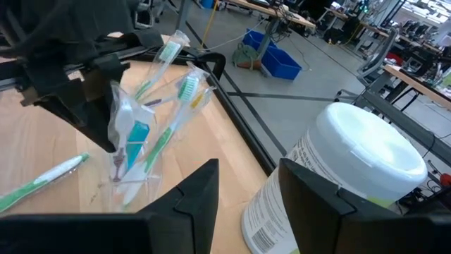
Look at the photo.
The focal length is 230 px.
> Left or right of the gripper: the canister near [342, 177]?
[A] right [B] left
A
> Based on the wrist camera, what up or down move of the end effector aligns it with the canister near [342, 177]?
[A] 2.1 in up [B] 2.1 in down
B
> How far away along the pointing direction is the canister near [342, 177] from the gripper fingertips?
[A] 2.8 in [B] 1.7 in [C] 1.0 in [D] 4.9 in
A
